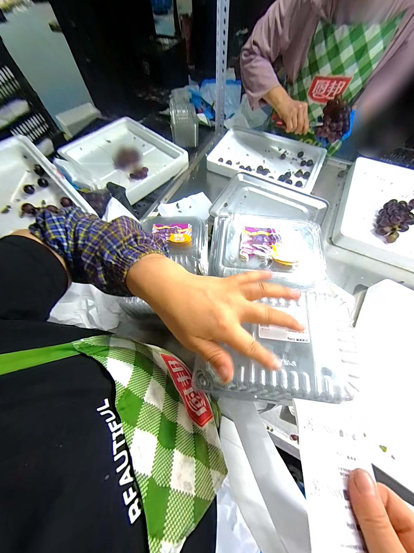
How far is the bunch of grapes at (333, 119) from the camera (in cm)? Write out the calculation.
Endpoints: (345, 100), (327, 141)
Physical span ~ 15.8 cm
Apparent span = sqrt((345 - 327)**2 + (141 - 100)**2) = 45 px
Focal length ~ 190 px
Depth = focal length * physical span / apparent span = 190 * 15.8 / 45 = 66.7 cm
